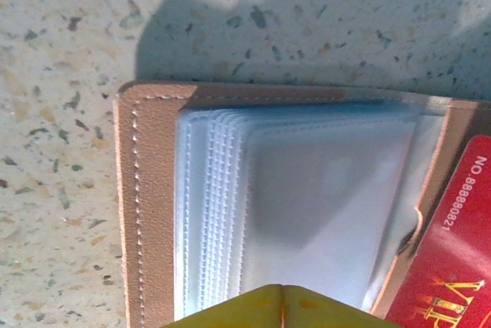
For the next grasp on the red card, shift left or shift right?
right

How far ahead along the tool axis is the red card from the TCP?
0.026 metres

